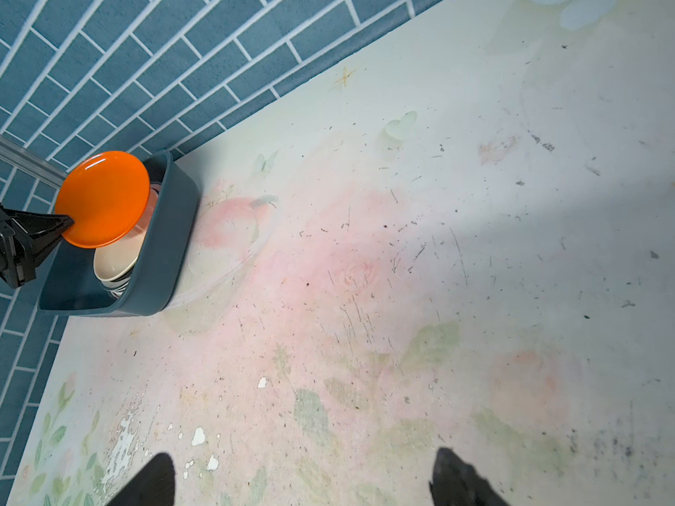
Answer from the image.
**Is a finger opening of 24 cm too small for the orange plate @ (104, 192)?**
no

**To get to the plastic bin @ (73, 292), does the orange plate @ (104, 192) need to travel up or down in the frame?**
down

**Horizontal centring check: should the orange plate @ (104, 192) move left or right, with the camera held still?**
right

